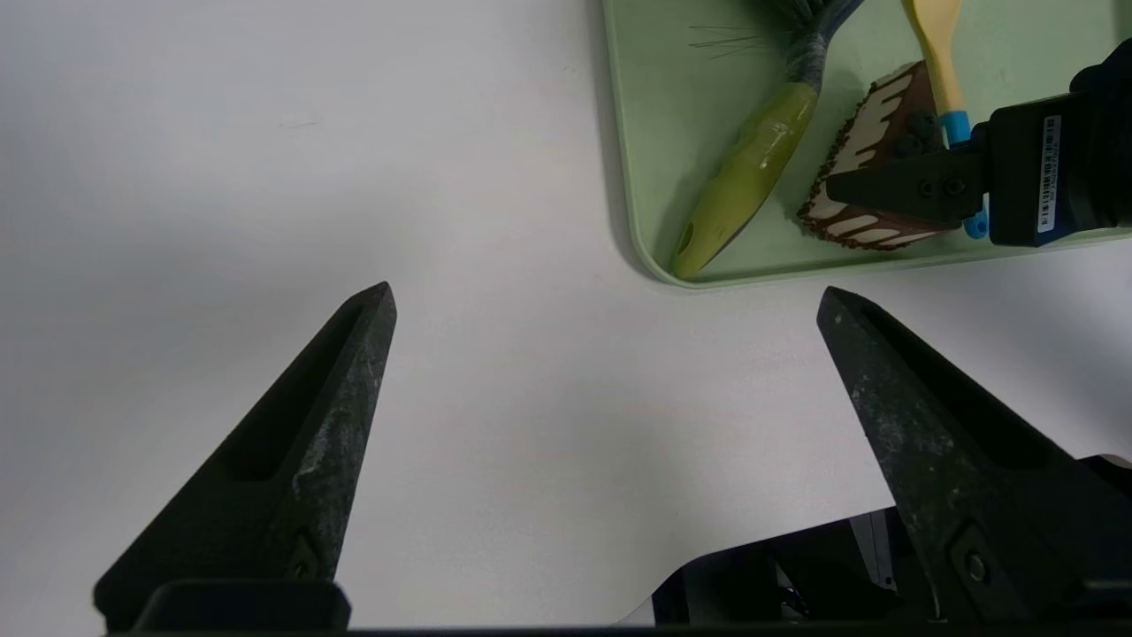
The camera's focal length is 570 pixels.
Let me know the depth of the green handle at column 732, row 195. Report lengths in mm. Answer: About 281 mm
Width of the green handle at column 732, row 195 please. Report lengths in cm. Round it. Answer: About 3 cm
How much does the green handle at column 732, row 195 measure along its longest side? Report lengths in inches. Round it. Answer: About 5 in
